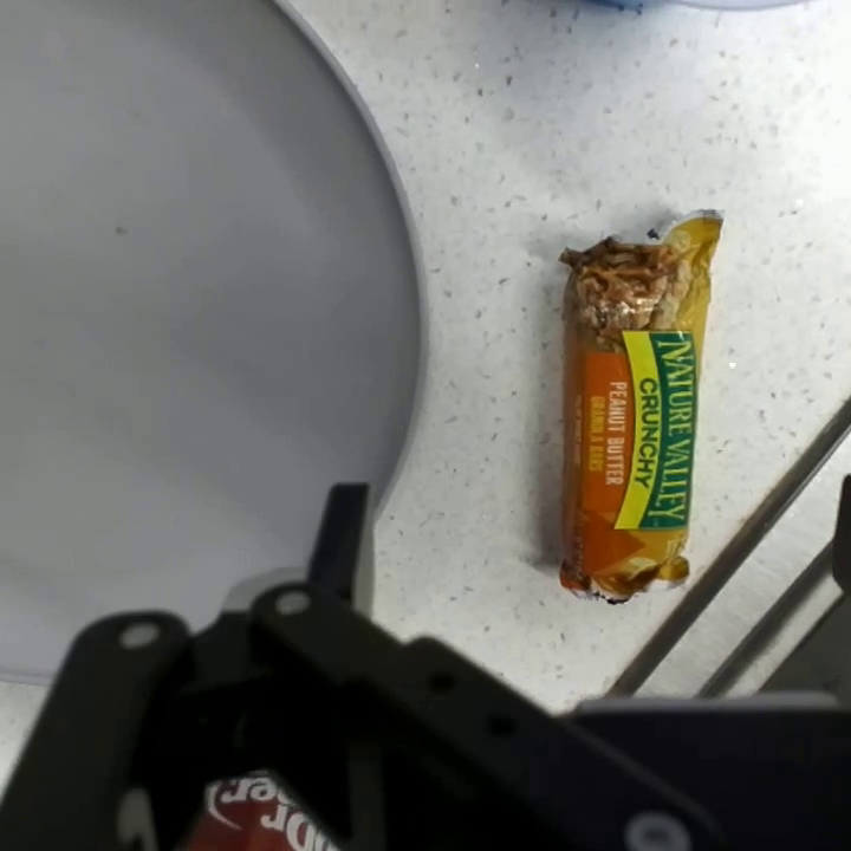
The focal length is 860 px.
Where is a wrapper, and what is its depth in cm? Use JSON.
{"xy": [637, 287], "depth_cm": 26.2}
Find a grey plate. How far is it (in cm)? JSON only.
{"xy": [53, 332], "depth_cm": 29.0}
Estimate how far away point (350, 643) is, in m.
0.10
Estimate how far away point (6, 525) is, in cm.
31.2
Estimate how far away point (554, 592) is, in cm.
31.8
